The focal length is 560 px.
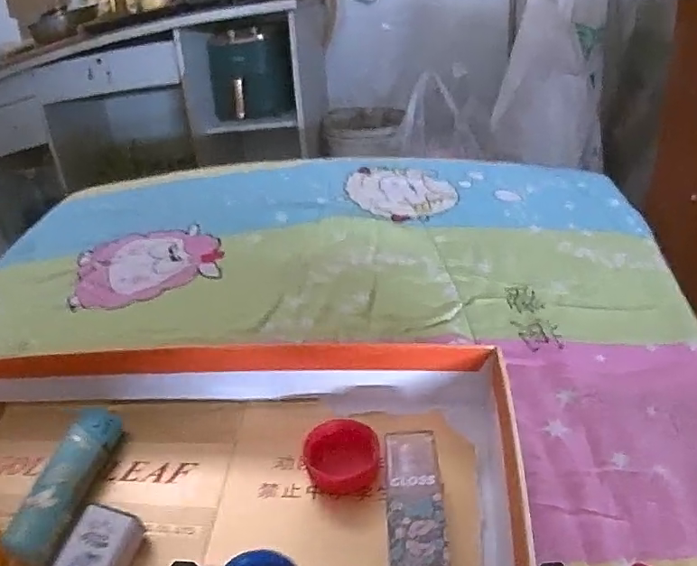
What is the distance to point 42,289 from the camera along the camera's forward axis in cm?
37.5

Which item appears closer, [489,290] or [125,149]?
[489,290]

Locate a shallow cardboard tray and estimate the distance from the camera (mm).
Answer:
(505, 457), 187 mm

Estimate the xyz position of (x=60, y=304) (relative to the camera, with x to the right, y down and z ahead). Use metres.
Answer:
(-0.198, 0.005, 0.351)

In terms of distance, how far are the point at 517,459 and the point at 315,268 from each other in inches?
7.92

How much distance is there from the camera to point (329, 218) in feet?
1.319

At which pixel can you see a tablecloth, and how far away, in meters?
(609,438), 0.219 meters

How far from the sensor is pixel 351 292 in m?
0.323

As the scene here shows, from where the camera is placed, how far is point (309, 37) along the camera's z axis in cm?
152.7

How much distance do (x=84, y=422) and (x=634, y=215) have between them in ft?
1.341

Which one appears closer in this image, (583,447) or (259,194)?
(583,447)

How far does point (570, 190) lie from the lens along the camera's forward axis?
0.441 meters

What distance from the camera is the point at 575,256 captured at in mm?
350

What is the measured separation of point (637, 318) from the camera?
293mm

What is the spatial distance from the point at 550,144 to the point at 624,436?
113.1cm

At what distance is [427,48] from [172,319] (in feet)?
5.621

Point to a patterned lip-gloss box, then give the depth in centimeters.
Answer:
(419, 545), 15.9 centimeters

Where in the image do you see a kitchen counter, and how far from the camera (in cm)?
(131,49), 141.1 cm

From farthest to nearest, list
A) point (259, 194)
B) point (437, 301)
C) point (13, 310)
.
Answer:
point (259, 194) > point (13, 310) > point (437, 301)

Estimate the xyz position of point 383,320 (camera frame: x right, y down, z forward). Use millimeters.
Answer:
(19, 20, 299)

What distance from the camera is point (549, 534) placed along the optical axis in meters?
0.182

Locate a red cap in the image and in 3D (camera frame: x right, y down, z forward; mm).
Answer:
(340,452), at (-3, 67, 214)
